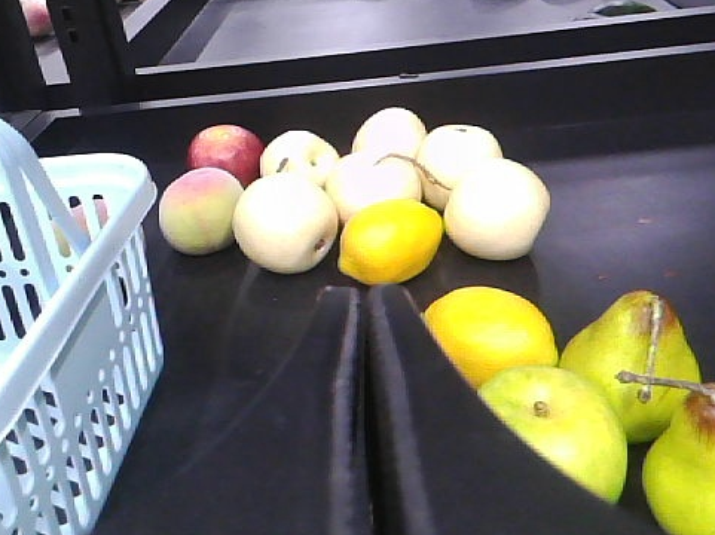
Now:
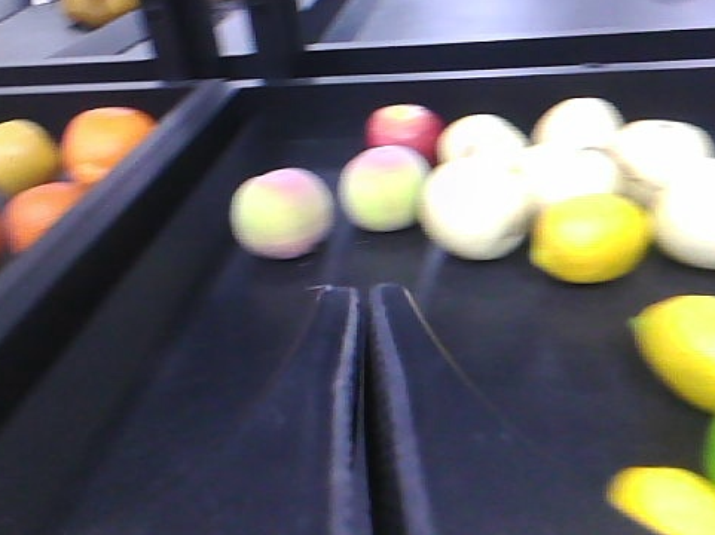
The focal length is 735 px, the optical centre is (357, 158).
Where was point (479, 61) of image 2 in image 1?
[305, 77]
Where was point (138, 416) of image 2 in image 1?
out of view
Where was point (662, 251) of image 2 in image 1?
[457, 247]
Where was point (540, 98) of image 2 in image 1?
[358, 110]
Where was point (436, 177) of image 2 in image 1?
[244, 195]
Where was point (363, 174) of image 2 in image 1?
[178, 198]
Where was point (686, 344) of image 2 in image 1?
[454, 333]
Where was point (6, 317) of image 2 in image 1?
out of view
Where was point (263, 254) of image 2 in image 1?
hidden
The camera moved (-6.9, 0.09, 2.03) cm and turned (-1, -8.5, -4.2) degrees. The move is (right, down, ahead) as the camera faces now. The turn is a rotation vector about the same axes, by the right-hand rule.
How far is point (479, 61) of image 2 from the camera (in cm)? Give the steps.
Match in image 1: (305, 77)
Lens distortion: small
Corrected for the turn = (305, 77) rotated by (1, 8.5, 4.2) degrees = (421, 64)
Parallax in x = 421 - 479 = -58 px
Pixels from centre = 421 - 357 = 64 px
Depth = (focal length * move right - pixels from centre * move ahead) / parallax = (735 * (-6.9) - 64 * 2.03) / (-58) = (-5071.5 - 129.92) / (-58) = -5201.42 / (-58) = 89.7 cm
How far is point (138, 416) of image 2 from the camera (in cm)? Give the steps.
Match in image 1: out of view, so can't triangulate
Estimated depth ≈ 49.1 cm
